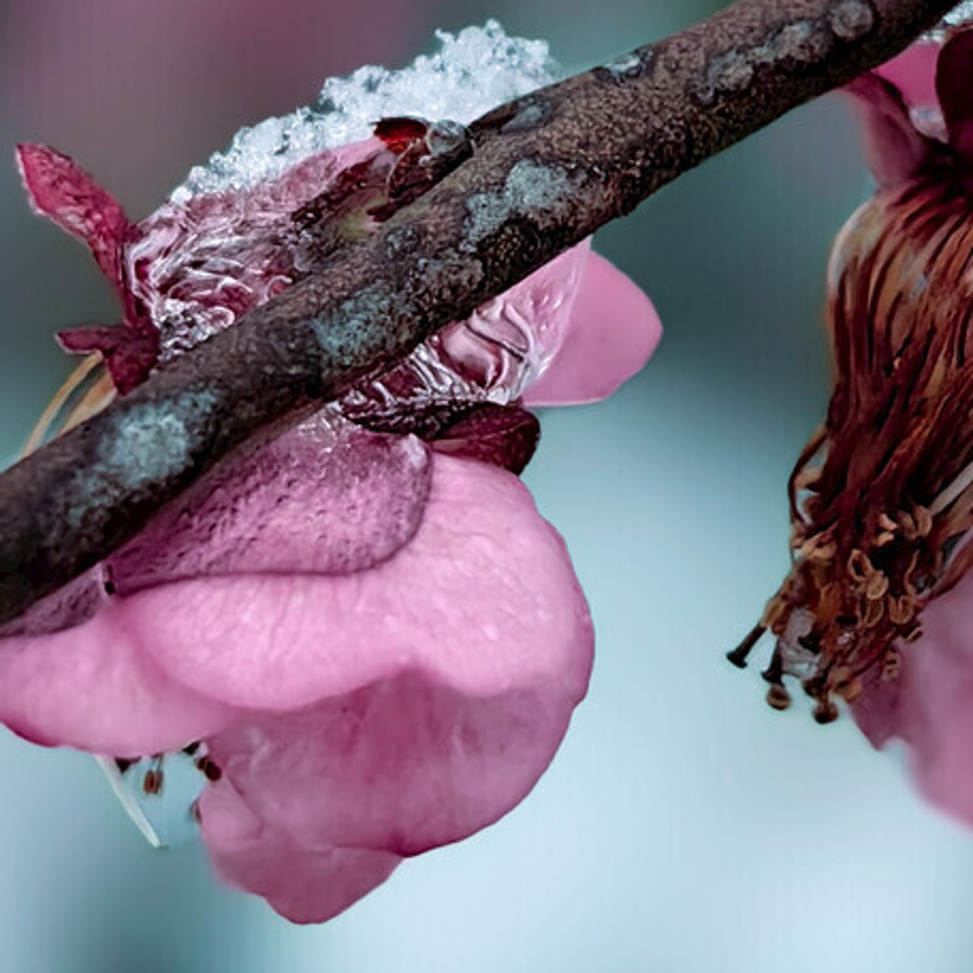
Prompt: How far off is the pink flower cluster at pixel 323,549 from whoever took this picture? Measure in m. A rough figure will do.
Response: The distance from the camera to the pink flower cluster at pixel 323,549 is 0.06 m.

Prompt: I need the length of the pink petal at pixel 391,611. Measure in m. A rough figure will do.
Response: Based on the photo, the length of the pink petal at pixel 391,611 is estimated at 0.01 m.

